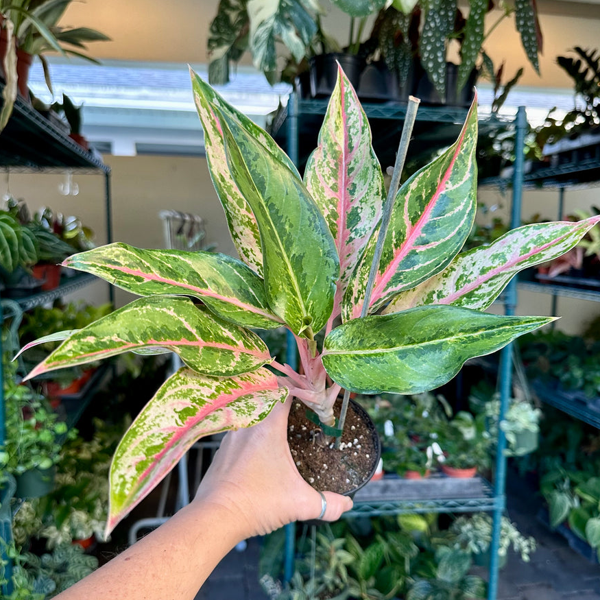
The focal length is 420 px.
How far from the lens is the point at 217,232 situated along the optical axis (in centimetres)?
279

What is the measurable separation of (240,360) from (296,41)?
983 millimetres

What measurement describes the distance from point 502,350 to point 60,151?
180cm

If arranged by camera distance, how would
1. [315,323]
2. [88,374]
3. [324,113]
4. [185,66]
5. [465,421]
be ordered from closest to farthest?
[315,323], [324,113], [465,421], [88,374], [185,66]

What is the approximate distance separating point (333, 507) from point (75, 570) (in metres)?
1.14

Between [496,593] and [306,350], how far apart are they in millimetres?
1475

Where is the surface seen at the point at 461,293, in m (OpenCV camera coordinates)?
(0.18, -0.01, 0.45)

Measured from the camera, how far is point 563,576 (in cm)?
172

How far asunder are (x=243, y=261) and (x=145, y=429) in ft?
0.75

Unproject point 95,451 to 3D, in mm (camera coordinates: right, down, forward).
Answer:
(-842, 624, 1713)

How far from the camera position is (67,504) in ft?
4.77

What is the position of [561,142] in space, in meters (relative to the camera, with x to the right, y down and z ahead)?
(1.09, -0.66, 1.73)

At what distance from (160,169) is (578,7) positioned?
2.82 meters

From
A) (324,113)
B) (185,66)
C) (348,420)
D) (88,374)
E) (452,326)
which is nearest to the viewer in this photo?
(452,326)

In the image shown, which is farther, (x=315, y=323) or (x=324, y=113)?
(x=324, y=113)

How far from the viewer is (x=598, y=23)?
260 centimetres

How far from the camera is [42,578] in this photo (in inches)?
47.4

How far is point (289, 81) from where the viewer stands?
1632 millimetres

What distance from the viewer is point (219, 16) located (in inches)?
56.8

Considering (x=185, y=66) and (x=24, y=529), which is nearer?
(x=24, y=529)

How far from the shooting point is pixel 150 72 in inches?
99.0

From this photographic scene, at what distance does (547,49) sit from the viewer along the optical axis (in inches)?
103

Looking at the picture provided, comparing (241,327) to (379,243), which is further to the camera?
(241,327)
